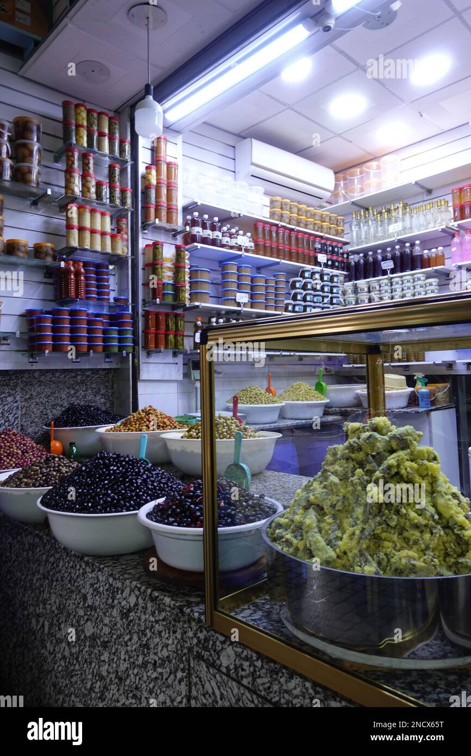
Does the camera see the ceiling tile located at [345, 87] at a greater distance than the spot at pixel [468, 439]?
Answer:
yep
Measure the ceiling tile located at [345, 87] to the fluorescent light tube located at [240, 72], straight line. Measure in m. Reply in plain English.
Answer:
The actual distance between the ceiling tile located at [345, 87] and the fluorescent light tube located at [240, 72] is close to 0.98 metres.
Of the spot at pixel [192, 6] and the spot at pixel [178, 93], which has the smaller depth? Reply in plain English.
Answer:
Looking at the spot at pixel [192, 6] and the spot at pixel [178, 93], the camera sits closer to the spot at pixel [192, 6].
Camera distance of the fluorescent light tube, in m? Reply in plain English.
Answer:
From the viewpoint of this photo, the fluorescent light tube is 2.92 metres away.
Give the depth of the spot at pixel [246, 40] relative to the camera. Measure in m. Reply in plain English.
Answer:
The spot at pixel [246, 40] is at a depth of 2.71 metres.
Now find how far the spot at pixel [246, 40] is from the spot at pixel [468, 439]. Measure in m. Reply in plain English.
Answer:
The distance of the spot at pixel [468, 439] from the spot at pixel [246, 40] is about 2.50 metres.
